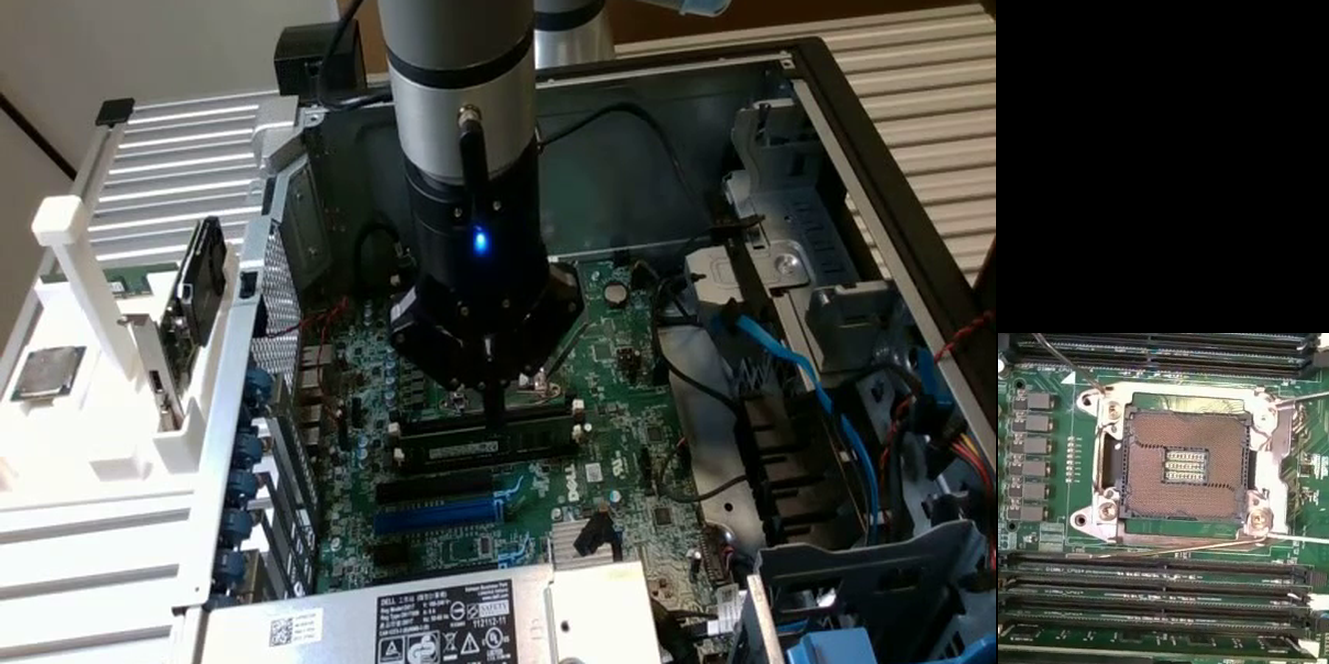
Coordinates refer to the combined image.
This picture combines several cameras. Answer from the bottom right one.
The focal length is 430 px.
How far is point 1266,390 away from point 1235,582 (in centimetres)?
9.2

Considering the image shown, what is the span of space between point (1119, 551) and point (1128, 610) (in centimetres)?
2.8

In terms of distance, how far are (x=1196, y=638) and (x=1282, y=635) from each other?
0.042 m

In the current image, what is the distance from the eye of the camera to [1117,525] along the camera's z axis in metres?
0.203

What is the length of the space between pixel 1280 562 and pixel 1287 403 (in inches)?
2.90

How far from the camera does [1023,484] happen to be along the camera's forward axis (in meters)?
0.197

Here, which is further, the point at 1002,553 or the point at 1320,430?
the point at 1320,430

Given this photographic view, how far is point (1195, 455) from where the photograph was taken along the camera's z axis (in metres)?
0.207

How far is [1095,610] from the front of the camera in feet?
0.651

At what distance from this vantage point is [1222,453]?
0.207 m

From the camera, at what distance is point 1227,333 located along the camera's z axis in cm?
20.8

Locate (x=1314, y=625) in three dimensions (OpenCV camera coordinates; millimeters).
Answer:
(66, 56, 191)

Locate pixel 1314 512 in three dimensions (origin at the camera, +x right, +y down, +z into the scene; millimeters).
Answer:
(72, 7, 211)

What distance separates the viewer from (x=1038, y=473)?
0.646 ft

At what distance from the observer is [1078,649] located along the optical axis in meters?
0.172
